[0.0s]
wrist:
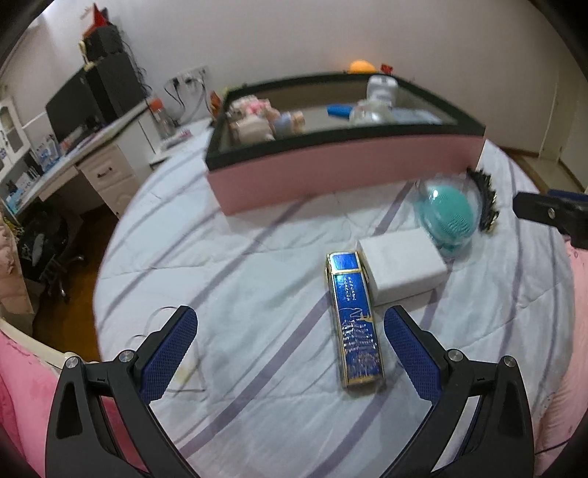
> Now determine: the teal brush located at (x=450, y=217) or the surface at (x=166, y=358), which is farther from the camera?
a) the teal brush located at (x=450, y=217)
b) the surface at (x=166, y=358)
a)
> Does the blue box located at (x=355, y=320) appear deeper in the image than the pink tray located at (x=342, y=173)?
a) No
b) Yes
a)
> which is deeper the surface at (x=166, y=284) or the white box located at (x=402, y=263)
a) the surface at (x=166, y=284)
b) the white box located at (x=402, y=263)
a)
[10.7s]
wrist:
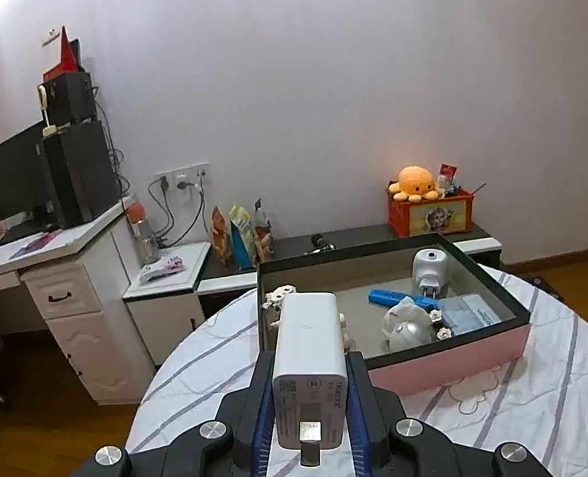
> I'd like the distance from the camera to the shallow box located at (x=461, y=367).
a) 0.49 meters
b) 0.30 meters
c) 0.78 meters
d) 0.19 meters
b)
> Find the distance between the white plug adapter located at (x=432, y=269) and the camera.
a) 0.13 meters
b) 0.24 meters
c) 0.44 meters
c)
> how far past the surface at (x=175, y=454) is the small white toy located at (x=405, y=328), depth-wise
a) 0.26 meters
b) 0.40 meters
a)
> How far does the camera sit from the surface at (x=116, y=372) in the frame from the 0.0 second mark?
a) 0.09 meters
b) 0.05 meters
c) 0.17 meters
b)
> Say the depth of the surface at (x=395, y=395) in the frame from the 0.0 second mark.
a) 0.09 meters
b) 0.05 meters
a)
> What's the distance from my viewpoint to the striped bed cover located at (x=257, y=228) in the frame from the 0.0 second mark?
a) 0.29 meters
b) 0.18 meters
b)
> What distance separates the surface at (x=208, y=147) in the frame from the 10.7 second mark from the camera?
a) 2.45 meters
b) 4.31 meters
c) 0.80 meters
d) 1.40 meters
d)
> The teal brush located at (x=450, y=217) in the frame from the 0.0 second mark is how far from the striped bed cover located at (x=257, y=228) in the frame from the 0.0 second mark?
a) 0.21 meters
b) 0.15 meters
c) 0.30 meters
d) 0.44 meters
b)
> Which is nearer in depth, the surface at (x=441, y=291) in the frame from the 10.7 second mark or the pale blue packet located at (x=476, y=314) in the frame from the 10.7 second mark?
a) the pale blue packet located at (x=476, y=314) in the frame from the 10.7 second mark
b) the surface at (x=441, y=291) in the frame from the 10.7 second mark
a)
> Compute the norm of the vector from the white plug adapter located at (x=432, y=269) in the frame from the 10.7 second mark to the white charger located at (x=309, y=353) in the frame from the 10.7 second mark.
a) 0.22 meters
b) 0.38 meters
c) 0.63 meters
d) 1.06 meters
b)
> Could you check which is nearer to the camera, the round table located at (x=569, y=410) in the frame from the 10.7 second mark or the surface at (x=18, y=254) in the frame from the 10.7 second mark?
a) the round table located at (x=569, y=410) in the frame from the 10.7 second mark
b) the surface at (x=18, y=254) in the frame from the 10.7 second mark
a)
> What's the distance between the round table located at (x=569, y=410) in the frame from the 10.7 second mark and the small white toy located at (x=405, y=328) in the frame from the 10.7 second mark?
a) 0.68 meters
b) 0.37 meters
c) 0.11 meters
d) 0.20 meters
d)
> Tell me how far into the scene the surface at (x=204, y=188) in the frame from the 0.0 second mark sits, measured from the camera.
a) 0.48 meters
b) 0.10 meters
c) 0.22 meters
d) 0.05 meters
c)
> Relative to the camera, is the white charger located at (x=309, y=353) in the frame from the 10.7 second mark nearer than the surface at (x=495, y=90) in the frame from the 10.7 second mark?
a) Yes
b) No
a)
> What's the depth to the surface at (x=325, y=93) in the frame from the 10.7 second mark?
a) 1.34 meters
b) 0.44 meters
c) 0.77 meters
a)
